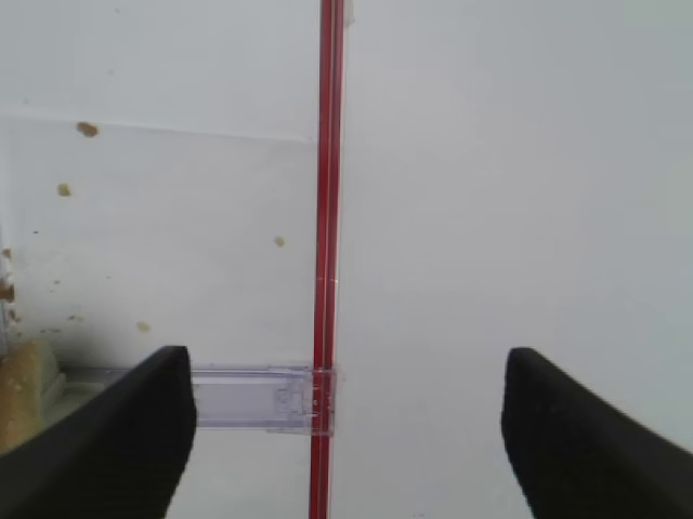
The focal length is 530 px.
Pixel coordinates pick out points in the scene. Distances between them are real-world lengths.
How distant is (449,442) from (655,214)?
166 millimetres

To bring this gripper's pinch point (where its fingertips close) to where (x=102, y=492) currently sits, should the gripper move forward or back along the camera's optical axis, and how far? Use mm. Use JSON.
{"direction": "back", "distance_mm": 39}

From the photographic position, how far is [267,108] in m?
0.25

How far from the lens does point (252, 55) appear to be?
24.4cm

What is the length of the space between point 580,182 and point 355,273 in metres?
0.12

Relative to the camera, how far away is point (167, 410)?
10.3 centimetres

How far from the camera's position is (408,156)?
0.853 ft

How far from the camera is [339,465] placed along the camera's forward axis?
30.3 cm

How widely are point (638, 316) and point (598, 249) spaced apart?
4.6cm

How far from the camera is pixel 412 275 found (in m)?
0.28

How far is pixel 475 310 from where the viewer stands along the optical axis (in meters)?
0.28

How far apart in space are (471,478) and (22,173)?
289mm

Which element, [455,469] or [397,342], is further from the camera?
[455,469]

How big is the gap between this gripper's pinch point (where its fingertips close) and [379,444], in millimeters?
200

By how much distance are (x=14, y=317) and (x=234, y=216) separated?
123 millimetres

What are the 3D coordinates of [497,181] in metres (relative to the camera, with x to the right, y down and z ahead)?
(0.074, -0.031, 0.266)

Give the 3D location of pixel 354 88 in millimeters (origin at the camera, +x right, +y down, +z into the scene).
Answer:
(2, -73, 250)

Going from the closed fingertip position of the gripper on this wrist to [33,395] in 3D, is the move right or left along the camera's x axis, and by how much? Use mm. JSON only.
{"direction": "left", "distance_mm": 124}

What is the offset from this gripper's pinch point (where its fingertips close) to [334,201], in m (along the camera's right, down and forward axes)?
(-0.008, -0.054, 0.144)

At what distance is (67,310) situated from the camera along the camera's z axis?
27.0 cm

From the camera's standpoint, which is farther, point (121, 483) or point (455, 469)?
point (455, 469)

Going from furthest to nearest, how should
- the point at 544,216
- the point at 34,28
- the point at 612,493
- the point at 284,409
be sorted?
the point at 284,409 → the point at 544,216 → the point at 34,28 → the point at 612,493

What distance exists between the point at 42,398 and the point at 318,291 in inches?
5.10

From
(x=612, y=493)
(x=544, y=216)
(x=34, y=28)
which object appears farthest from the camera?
(x=544, y=216)

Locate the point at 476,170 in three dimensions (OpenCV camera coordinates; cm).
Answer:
(6.4, -3.6, 26.4)

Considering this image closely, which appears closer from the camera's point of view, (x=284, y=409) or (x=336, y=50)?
(x=336, y=50)

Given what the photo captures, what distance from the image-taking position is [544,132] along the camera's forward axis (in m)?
0.26
